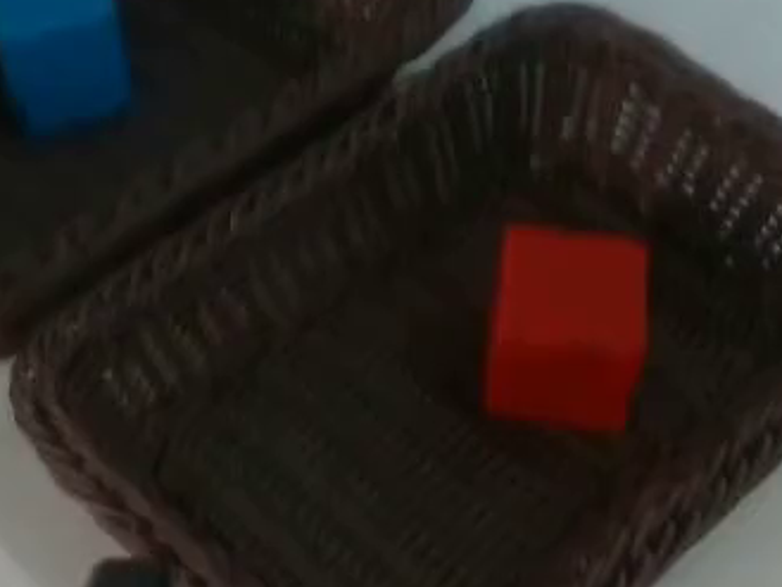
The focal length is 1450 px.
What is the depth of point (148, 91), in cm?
62.6
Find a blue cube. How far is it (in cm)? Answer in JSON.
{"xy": [51, 10], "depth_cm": 57.9}
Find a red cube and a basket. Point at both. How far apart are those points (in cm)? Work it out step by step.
Red cube: at (569, 312), depth ≈ 48.9 cm
Basket: at (257, 402), depth ≈ 52.7 cm
Offset in the image plane ≈ 10.9 cm
Depth offset = 52.7 − 48.9 = 3.8 cm
Straight-line distance = √(offset in the image plane² + depth offset²) = √(10.9² + 3.8²) = 11.5 cm
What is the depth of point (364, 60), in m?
0.560
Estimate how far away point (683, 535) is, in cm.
43.7
